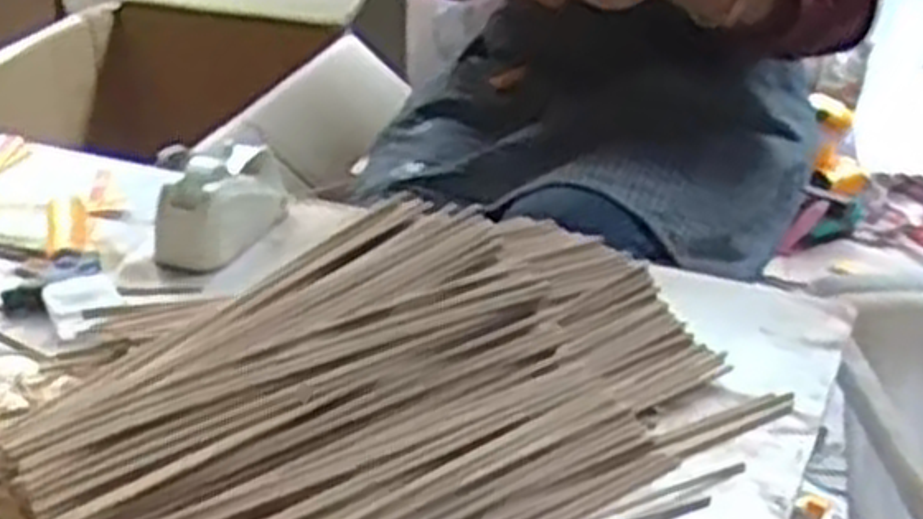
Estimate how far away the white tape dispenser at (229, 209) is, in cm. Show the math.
Edge pixels: (156, 207), (288, 207)
Physical size ≈ 9.6 cm
Size in the image = 288 − 156 = 132 px
Focal length ≈ 1290 px
Distance = focal length × physical size / size in the image = 1290 × 9.6 / 132 = 93.8 cm
